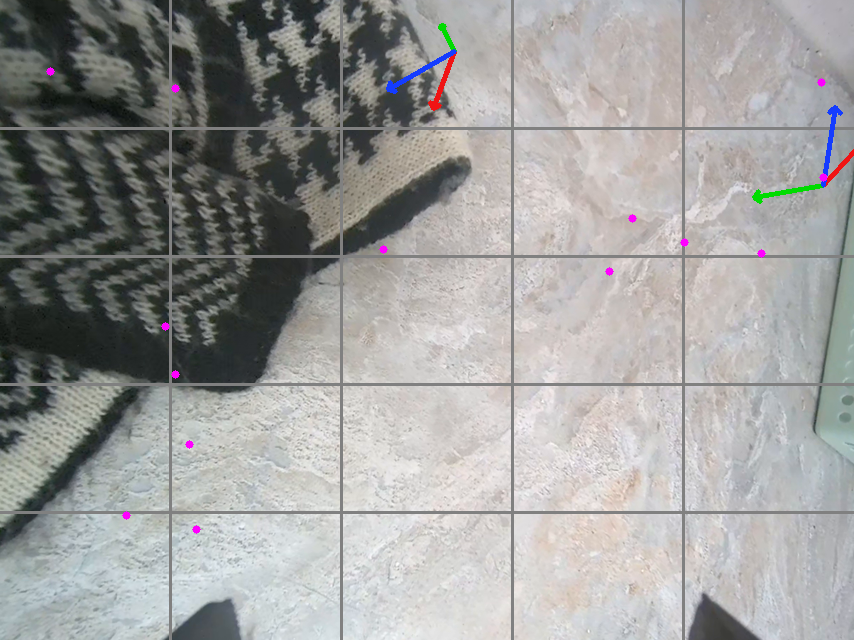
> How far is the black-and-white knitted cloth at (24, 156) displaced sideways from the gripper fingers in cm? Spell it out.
left: ten centimetres
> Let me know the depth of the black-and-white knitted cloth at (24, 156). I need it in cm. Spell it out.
ten centimetres
